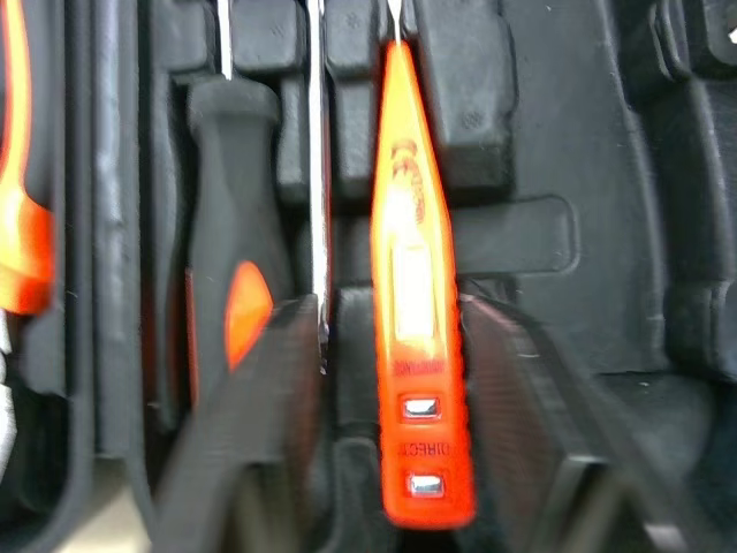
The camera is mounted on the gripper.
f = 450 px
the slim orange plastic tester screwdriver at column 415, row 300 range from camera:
97 millimetres
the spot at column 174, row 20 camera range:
112 millimetres
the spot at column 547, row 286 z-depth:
115 millimetres
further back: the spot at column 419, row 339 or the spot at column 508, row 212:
The spot at column 508, row 212
